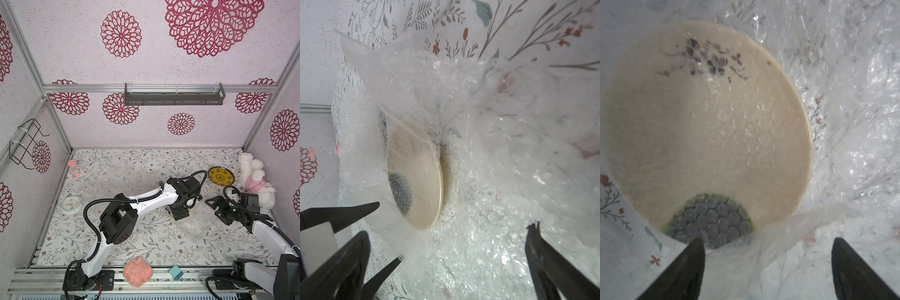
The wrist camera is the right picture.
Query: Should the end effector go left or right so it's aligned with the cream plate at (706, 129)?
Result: With the gripper as reference, the cream plate at (706, 129) sits to the left.
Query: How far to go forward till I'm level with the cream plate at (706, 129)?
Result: In the pointing direction, the distance still to close between the jaws and the cream plate at (706, 129) is 66 mm.
